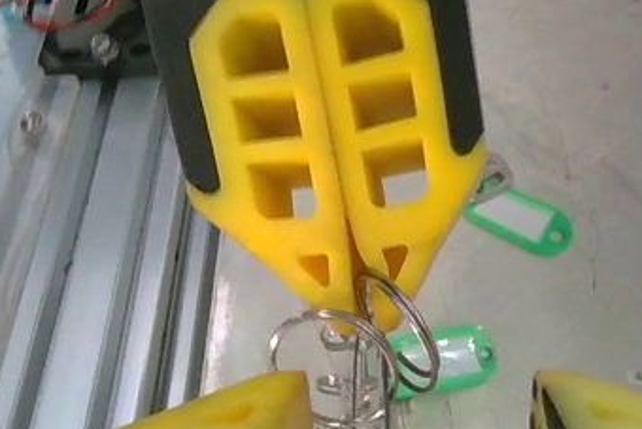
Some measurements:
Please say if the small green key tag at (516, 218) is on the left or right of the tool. Right.
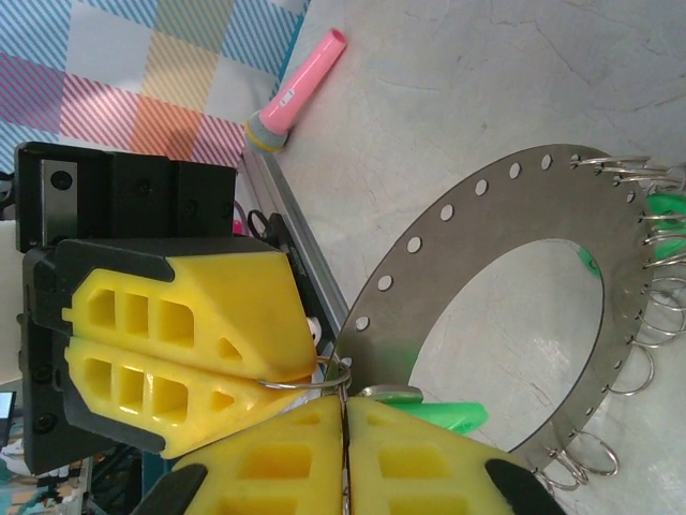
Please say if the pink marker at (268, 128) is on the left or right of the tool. Left.
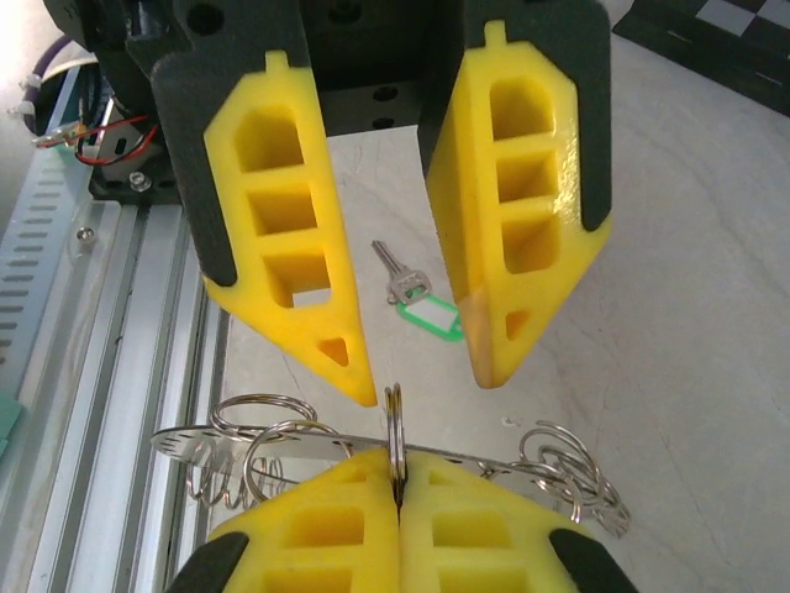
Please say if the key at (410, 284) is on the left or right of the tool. Right.
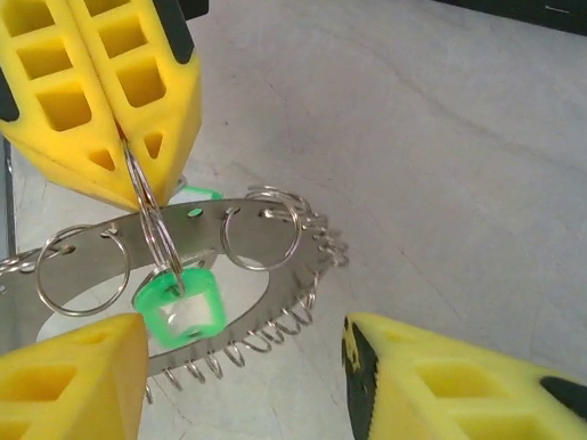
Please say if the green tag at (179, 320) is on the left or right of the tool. Left.
